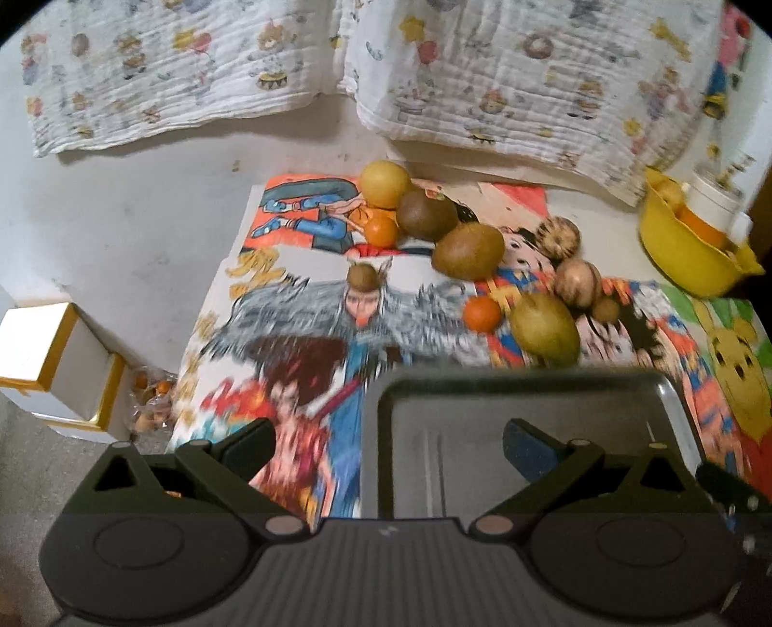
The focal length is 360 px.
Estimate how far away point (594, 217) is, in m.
0.445
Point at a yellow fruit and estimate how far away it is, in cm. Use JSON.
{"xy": [384, 181], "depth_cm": 37.4}
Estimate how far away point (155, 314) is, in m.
0.655
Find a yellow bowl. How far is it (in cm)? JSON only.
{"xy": [674, 249], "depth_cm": 33.8}
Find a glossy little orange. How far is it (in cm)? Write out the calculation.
Location: (481, 310)
Endpoints: (462, 312), (502, 315)
Size in the image = sqrt((502 - 462)**2 + (315 - 312)**2) = 40 px
Real size ~ 3.5 cm
Depth = focal length * real size / size in the image = 360 * 3.5 / 40 = 31.5 cm
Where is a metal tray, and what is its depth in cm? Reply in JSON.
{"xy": [433, 425], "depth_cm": 25.0}
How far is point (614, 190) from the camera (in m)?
0.404
